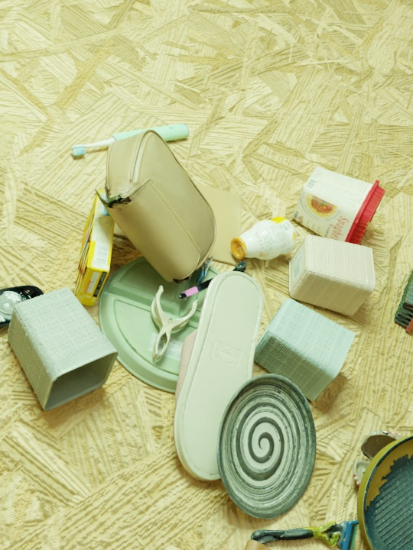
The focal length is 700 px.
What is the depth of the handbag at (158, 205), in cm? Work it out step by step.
Edge pixels: (112, 143), (199, 267)
True size ≈ 20.9 cm
Size in the image = √((199 - 112)² + (267 - 143)²) = 151 px
Distance from the camera = focal length × true size / size in the image = 700 × 20.9 / 151 = 96.9 cm
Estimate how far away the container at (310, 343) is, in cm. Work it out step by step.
Edge pixels: (266, 327), (340, 369)
True size ≈ 12.2 cm
Size in the image = √((340 - 266)² + (369 - 327)²) = 85 px
Distance from the camera = focal length × true size / size in the image = 700 × 12.2 / 85 = 100.5 cm
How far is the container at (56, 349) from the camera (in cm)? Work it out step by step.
Edge pixels: (37, 296), (86, 393)
True size ≈ 13.4 cm
Size in the image = √((86 - 37)² + (393 - 296)²) = 109 px
Distance from the camera = focal length × true size / size in the image = 700 × 13.4 / 109 = 86.1 cm
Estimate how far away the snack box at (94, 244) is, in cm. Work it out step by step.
Edge pixels: (100, 198), (83, 305)
True size ≈ 14.9 cm
Size in the image = √((100 - 83)² + (305 - 198)²) = 108 px
Distance from the camera = focal length × true size / size in the image = 700 × 14.9 / 108 = 96.6 cm
